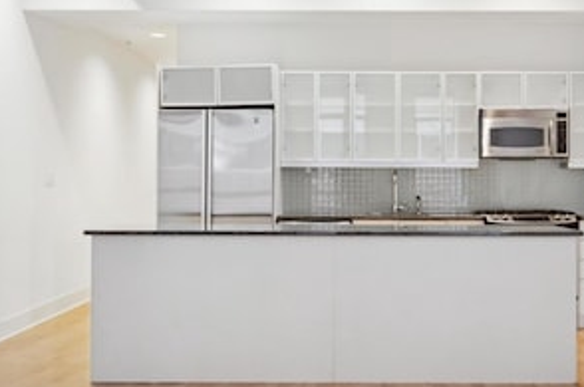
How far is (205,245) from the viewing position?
4.82m

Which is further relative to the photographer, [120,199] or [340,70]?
[120,199]

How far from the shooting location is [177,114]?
275 inches

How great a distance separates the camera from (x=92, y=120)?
8.06 metres

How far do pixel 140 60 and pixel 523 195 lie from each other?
15.6ft

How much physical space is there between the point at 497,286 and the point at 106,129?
5030mm

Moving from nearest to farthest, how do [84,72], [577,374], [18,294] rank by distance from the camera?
1. [577,374]
2. [18,294]
3. [84,72]

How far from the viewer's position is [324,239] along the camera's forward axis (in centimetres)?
475

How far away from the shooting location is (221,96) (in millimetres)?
6901

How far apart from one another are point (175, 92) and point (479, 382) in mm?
3681

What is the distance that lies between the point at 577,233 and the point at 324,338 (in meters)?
1.59

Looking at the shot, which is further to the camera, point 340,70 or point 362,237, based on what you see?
point 340,70

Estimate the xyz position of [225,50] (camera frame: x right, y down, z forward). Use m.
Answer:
(-0.58, -1.28, 7.38)

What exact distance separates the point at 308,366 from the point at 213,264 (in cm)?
81

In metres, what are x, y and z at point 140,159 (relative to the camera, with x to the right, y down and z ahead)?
(-1.72, -0.39, 9.61)

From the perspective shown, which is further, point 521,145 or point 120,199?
point 120,199

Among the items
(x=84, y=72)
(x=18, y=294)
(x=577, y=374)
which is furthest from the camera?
(x=84, y=72)

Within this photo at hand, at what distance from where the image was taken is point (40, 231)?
6942 mm

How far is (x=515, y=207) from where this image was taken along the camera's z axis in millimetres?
7124

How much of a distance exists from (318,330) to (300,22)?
3211mm

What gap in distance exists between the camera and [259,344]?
478cm

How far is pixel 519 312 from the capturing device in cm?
460

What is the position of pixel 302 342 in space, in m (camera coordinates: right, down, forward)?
(0.07, 0.86, 4.76)
